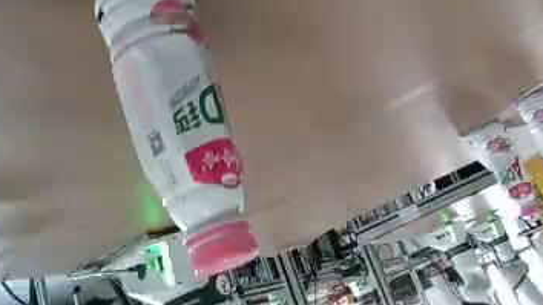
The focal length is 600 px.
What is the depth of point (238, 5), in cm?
48.0
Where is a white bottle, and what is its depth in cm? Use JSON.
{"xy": [146, 19], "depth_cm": 37.4}
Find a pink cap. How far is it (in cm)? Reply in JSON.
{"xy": [221, 247], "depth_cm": 34.3}
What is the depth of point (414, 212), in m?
2.256
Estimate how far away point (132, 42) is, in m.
0.370
